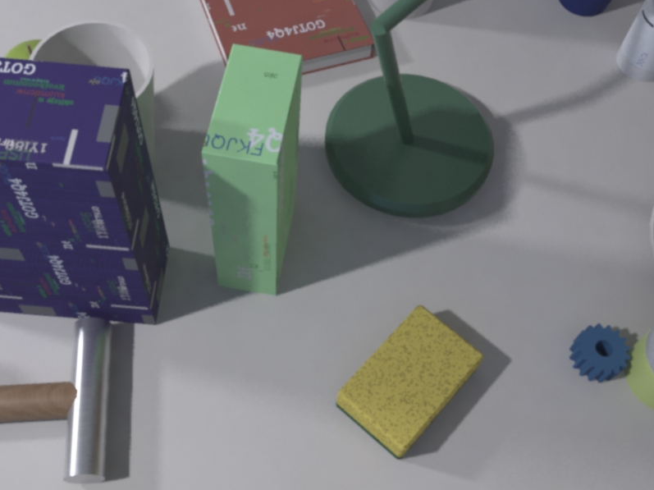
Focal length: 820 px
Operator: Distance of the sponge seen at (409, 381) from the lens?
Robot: Estimated at 22.5 inches.
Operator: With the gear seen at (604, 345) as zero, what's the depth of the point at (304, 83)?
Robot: The point at (304, 83) sits 4.6 inches further back.
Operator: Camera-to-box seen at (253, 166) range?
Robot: Looks like 18.7 inches.
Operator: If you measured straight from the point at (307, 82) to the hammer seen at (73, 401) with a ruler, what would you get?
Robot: Around 13.4 inches, point to point.
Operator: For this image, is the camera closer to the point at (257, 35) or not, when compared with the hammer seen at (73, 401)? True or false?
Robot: False.
